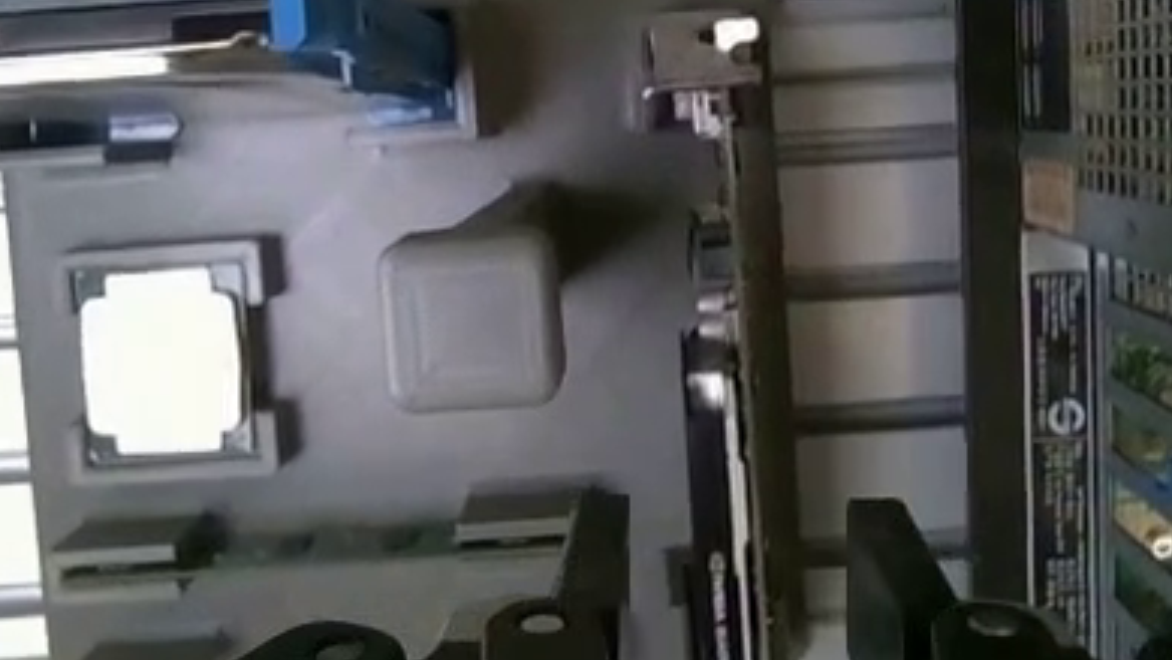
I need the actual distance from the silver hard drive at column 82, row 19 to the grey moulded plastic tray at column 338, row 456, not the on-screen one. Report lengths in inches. 7.3 inches.
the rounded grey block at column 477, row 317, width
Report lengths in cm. 2.9 centimeters.
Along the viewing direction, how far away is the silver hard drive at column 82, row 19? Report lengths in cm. 18.0 centimeters.
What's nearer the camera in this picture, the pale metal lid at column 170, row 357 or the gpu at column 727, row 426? The gpu.
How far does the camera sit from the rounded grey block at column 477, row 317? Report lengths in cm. 19.4 centimeters.
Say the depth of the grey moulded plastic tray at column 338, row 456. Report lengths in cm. 33.3 centimeters.
